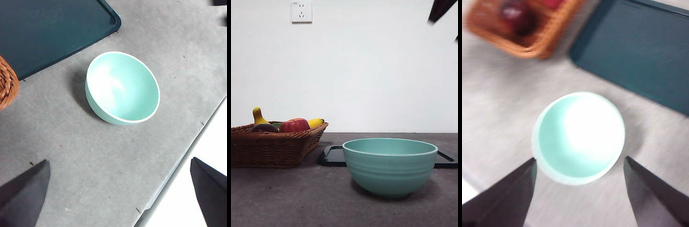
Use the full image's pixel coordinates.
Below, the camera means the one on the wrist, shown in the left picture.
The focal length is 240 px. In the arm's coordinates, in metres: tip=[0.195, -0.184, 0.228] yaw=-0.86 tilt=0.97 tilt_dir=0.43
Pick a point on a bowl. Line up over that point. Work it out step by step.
Bowl: at (123, 86)
Going straight down, the gripper lands at: (59, 218)
Gap right in the picture ≈ 0.083 m
Gap up in the picture ≈ 0.216 m
Picture right, in the arm's axes = (cos(yaw), sin(yaw)) = (cos(-0.86), sin(-0.86)) = (0.652, -0.758)
Picture up, in the arm's axes = (-sin(yaw), cos(yaw)) = (0.758, 0.652)
Move = gap right × picture right + gap up × picture up = 0.083 × (0.652, -0.758) + 0.216 × (0.758, 0.652) = (0.218, 0.078) m
Target = tip + move = (0.195, -0.184) + (0.218, 0.078) = (0.413, -0.106) m
Distance to move = √(0.218² + 0.078²) = 0.232 m
Lined up before moving (within 0.02 m)? 0.232 ≥ 0.02, so no
